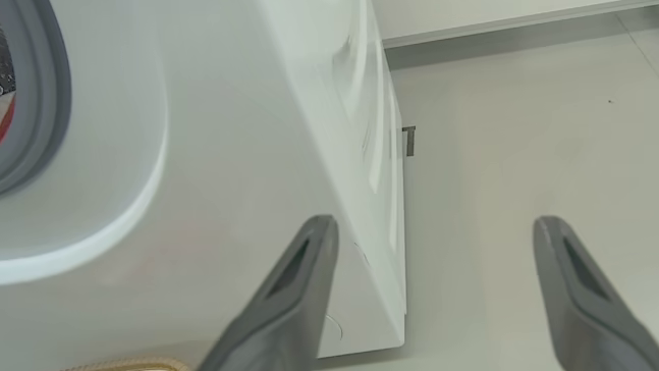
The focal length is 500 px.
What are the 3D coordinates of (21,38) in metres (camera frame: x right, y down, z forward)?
(-0.175, -0.085, 0.312)

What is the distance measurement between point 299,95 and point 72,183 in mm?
196

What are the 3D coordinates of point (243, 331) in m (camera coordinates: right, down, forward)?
(-0.012, 0.022, 0.076)

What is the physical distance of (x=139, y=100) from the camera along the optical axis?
335 mm

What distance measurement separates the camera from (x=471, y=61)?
0.903 meters

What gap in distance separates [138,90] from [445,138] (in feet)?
1.736

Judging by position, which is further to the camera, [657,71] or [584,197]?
[657,71]

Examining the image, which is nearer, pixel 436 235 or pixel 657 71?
pixel 436 235

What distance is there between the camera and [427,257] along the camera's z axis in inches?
24.02

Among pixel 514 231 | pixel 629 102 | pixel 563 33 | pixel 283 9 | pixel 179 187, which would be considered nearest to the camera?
pixel 283 9

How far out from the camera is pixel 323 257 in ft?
0.309

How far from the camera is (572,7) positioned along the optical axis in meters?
0.822

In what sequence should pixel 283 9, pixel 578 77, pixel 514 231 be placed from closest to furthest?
pixel 283 9
pixel 514 231
pixel 578 77

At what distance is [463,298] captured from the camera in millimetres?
552

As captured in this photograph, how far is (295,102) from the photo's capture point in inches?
12.20

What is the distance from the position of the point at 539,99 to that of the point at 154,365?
2.152 ft

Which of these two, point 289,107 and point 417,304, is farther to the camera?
point 417,304

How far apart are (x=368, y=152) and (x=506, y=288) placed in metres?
0.228

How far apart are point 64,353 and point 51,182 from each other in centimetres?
21.6

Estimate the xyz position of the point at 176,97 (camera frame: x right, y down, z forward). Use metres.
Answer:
(-0.089, -0.052, 0.312)

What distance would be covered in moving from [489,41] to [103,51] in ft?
2.591

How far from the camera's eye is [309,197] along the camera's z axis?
364 millimetres

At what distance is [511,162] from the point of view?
2.254ft
